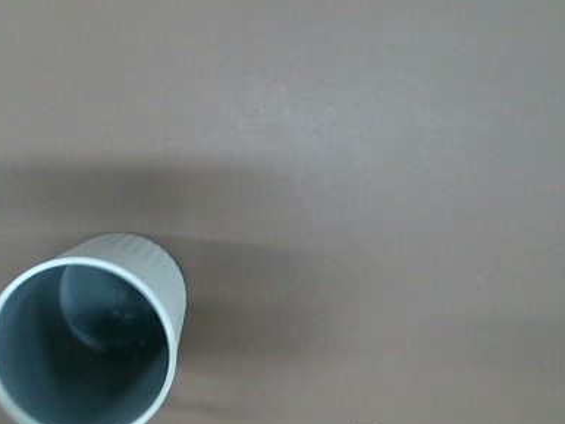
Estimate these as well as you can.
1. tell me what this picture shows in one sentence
a pale grey cup with a ribbed outside sits at the lower left of a plain brownish-grey surface, with soft shadows beside it.
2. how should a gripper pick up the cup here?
close gently around its outer sides, or pinch one wall at the rim, so it doesn't get squashed or tipped over.
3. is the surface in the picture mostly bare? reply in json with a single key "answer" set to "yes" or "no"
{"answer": "yes"}
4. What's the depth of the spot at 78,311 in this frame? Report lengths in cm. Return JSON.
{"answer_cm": 31.7}
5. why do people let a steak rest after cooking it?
resting helps the meat hold on to its juices, so less runs out when you cut it.
